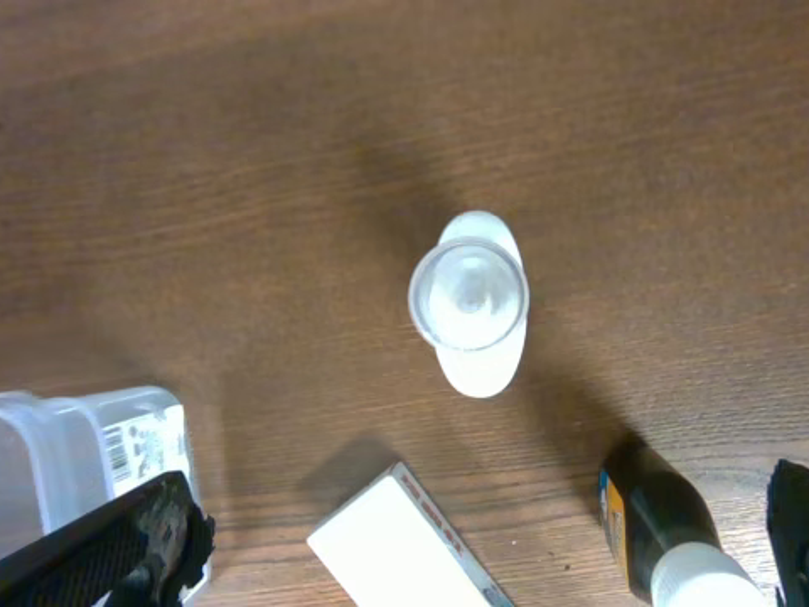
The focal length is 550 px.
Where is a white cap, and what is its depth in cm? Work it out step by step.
Location: (696, 580)
Endpoints: (653, 574), (745, 574)
Apparent size = 745 - 653 = 92 px
Actual size ~ 2.6 cm
Distance = focal length * actual size / apparent size = 550 * 2.6 / 92 = 15.5 cm
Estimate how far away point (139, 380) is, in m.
0.288
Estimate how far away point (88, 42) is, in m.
0.292
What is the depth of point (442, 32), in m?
0.276
